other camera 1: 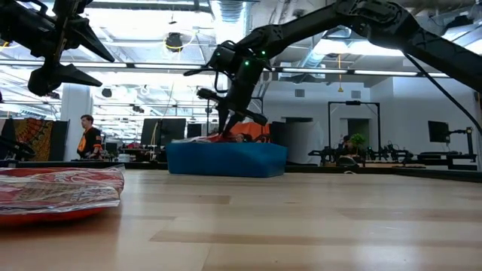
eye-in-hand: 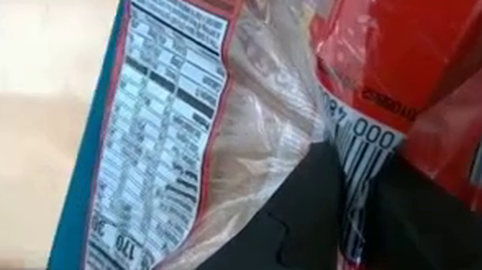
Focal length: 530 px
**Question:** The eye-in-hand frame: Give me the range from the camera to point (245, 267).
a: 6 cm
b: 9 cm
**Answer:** a

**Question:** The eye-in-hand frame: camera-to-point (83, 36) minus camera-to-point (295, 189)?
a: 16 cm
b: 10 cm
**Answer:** a

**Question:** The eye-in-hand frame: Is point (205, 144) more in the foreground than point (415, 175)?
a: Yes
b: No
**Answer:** b

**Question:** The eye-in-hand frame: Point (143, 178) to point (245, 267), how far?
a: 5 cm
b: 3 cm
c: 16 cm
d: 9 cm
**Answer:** d

